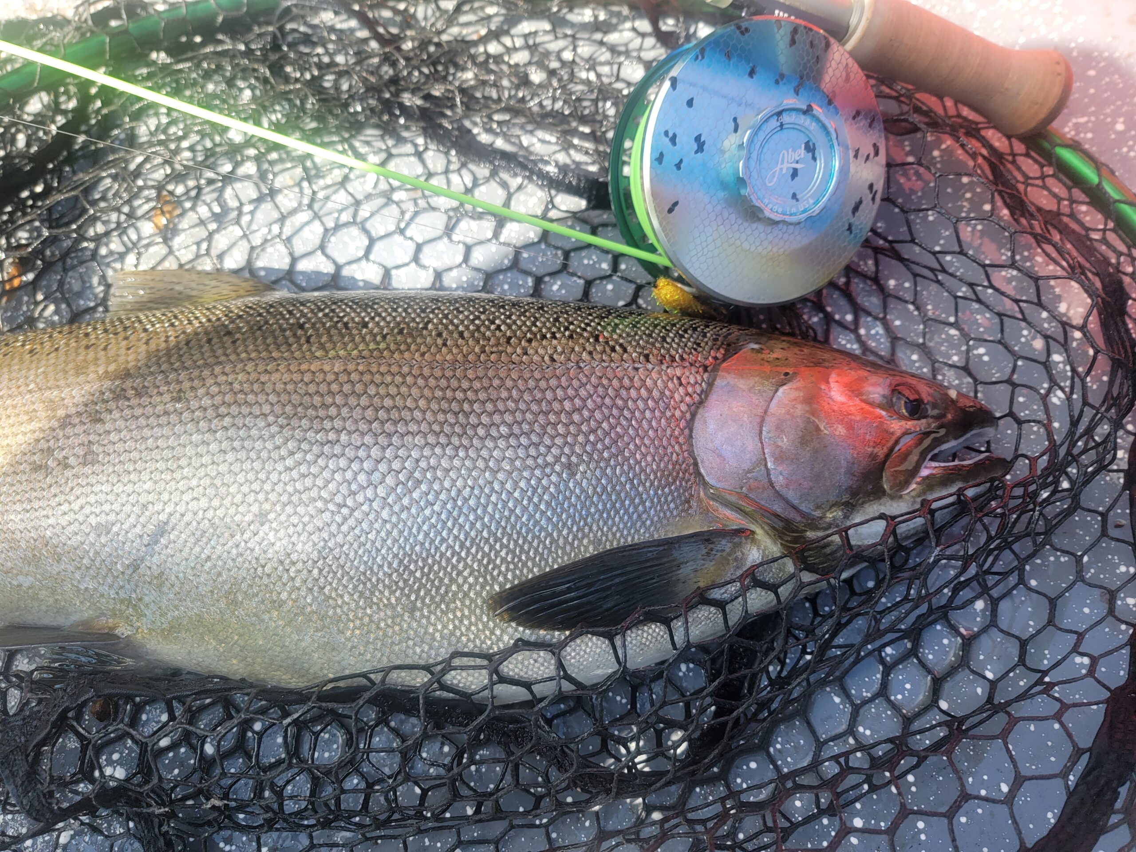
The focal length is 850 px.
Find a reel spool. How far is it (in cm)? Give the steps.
Pixel: (751, 160)
Opposite edges: (690, 281), (819, 31)
Apparent size = sqrt((819 - 690)**2 + (281 - 31)**2) = 281 px
Physical size ~ 10.3 cm
Distance = focal length * physical size / apparent size = 850 * 10.3 / 281 = 31.2 cm
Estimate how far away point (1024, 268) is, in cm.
38.3
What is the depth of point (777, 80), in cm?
31.1
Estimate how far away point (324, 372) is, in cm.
29.7
